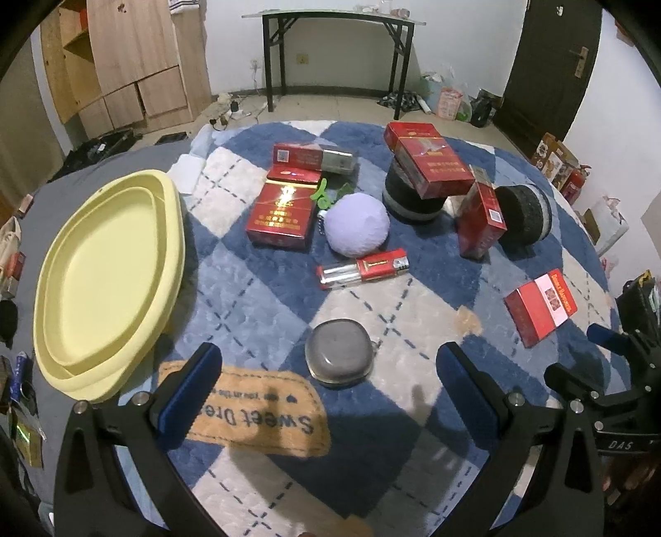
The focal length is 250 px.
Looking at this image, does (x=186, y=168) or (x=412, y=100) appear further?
(x=412, y=100)

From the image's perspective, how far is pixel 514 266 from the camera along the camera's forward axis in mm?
213

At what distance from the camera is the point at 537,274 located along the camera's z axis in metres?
0.210

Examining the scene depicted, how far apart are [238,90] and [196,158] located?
1.761 meters

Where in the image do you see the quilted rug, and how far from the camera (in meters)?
(256, 298), 0.199 meters

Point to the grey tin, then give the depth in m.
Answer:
(340, 358), 0.154 m

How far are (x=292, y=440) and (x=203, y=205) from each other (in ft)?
0.779

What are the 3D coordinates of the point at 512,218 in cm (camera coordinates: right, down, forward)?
(17.7, -5.3, 19.3)

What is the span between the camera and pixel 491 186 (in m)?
0.198

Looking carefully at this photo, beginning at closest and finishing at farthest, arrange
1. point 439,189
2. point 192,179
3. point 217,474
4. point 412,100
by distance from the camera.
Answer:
point 217,474 < point 439,189 < point 192,179 < point 412,100

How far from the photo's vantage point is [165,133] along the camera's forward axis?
4.024ft

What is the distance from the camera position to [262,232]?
0.204 m

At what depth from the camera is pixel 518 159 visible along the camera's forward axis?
1.038 ft

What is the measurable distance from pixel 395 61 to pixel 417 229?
1786 millimetres

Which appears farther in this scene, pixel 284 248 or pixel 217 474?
pixel 284 248

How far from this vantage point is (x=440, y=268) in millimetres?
213

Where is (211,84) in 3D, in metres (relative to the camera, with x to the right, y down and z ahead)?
(-0.854, -1.409, 1.367)

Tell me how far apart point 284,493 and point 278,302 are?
148 millimetres

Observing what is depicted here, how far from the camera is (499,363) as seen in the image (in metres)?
0.170
